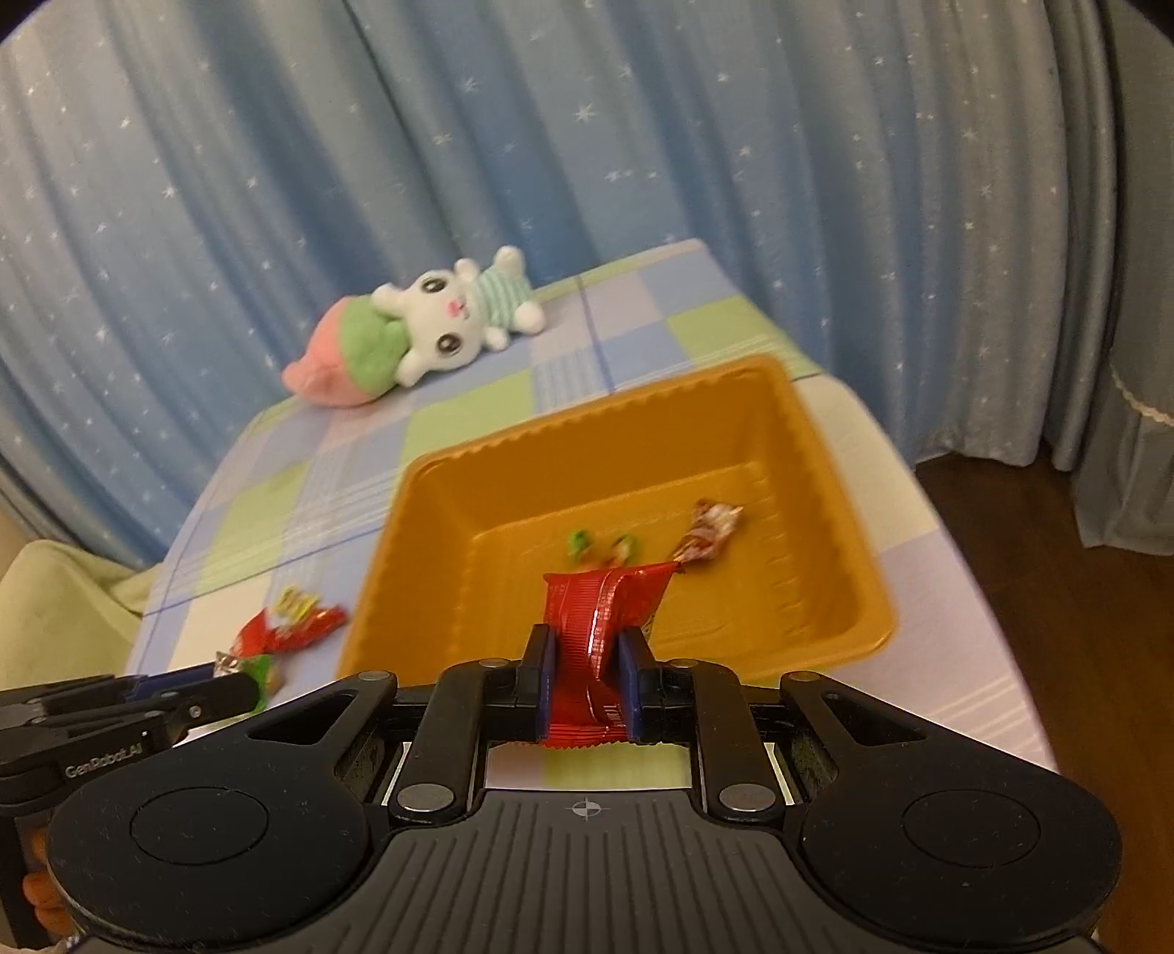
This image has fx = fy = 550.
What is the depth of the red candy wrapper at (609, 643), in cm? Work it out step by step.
Real span ≈ 4.4 cm
Endpoints: (609, 741), (610, 568)
Span in the image = √((610 − 609)² + (741 − 568)²) = 173 px
Depth = focal length × real span ÷ span in the image = 550 × 4.4 ÷ 173 = 14.0 cm
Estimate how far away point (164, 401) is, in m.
0.858
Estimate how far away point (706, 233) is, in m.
0.778
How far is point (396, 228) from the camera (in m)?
0.675
